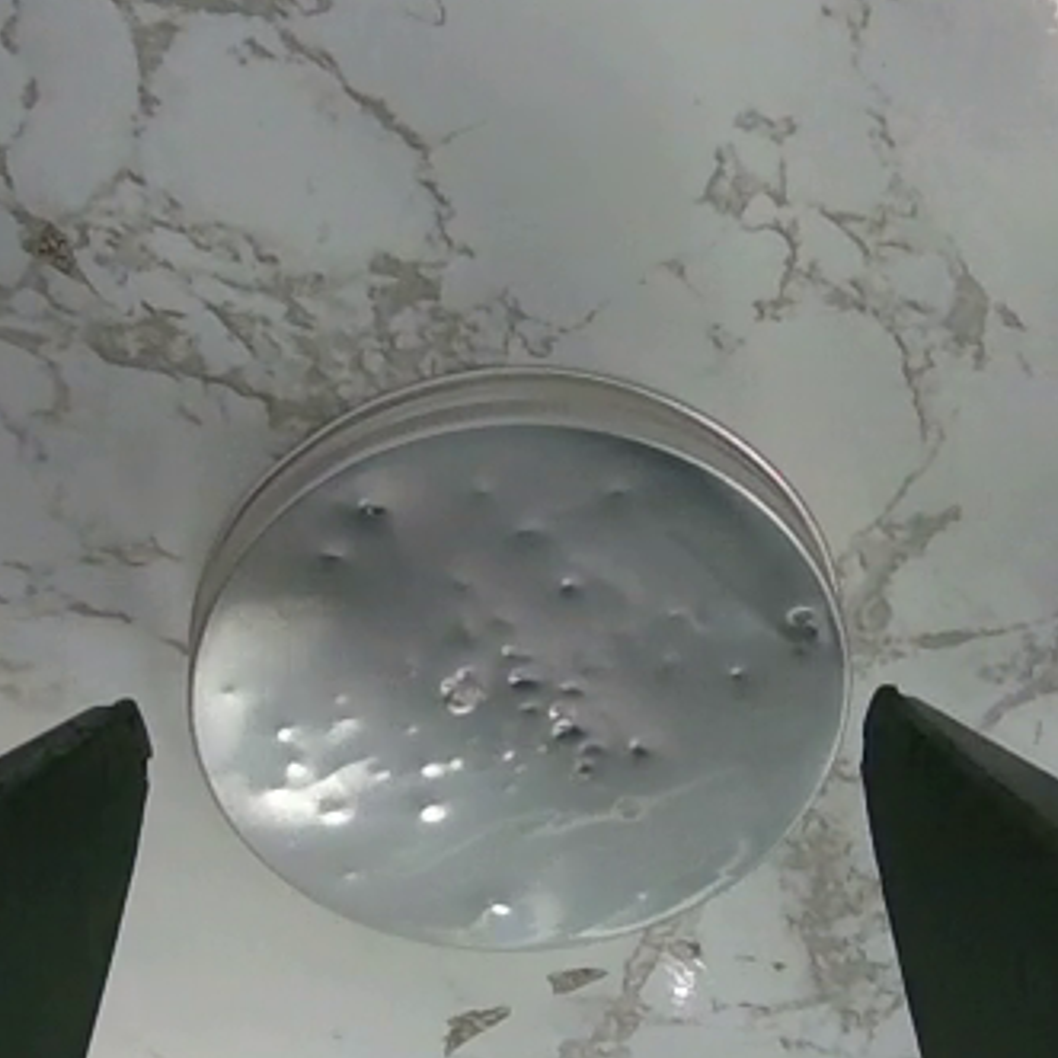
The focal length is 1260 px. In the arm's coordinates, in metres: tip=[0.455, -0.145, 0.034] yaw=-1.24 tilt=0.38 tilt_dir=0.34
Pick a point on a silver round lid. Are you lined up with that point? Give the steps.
Silver round lid: pixel (519, 647)
Going straight down, the gripper lands at: (499, 727)
Gap right in the image ~ 0.002 m
Gap up in the image ~ 0.015 m
Image right, in the arm's axes = (cos(yaw), sin(yaw)) = (cos(-1.24), sin(-1.24)) = (0.325, -0.946)
Image up, in the arm's axes = (-sin(yaw), cos(yaw)) = (0.946, 0.325)
Move = gap right * image right + gap up * image up = 0.002 * (0.325, -0.946) + 0.015 * (0.946, 0.325) = (0.015, 0.003) m
Target = tip + move = (0.455, -0.145) + (0.015, 0.003) = (0.470, -0.142) m
Length of the move = sqrt(0.015**2 + 0.003**2) = 0.015 m
Lined up (within 0.02 m)? 0.015 < 0.02, so yes
